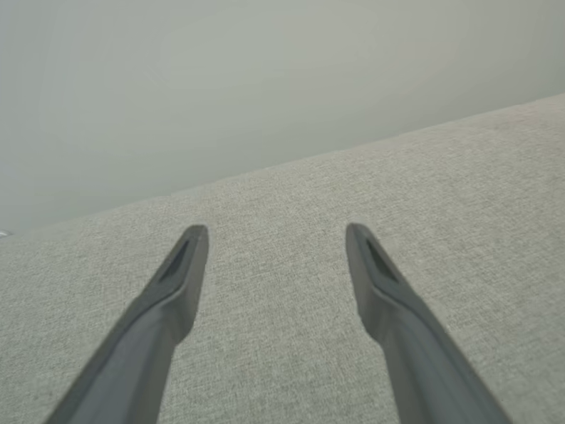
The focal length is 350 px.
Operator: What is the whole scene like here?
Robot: A grey, finely textured surface that looks like fabric fills most of the view, and its edge slopes up to the right. Behind it is a plain, pale grey-green background, and two dark gripper fingers reach in from the bottom.
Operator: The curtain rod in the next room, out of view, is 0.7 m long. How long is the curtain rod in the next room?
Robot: The curtain rod in the next room is 0.7 m long.
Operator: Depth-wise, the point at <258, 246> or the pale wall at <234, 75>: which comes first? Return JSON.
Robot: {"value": "point at <258, 246>"}
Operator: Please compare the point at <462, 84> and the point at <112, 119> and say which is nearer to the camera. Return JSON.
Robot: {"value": "point at <112, 119>"}
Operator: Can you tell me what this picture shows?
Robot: It shows two dark gripper fingers in front of a grey, fabric-like surface with a plain pale wall behind it.
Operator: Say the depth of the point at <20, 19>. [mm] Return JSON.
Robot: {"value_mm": 408}
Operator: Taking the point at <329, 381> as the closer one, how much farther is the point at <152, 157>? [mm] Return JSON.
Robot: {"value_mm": 395}
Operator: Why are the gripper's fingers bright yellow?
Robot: They aren't yellow; they're dark grey.
